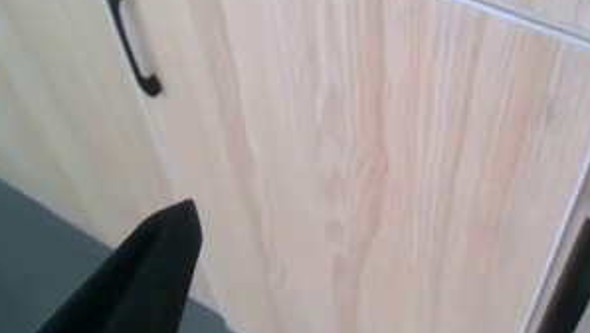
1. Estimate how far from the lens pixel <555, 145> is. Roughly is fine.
Pixel <555, 145> sits about 16in away.
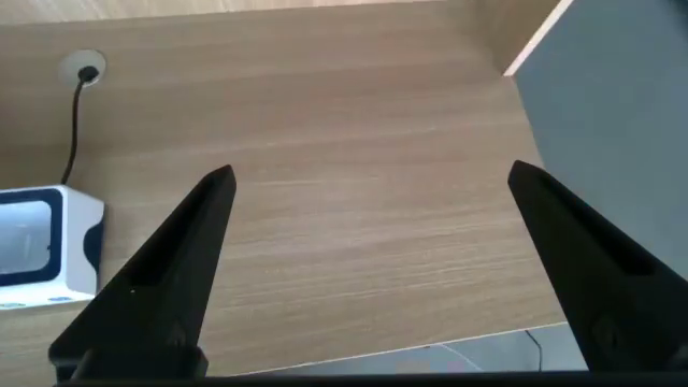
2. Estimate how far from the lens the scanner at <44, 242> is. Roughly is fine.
The scanner at <44, 242> sits about 13in away.
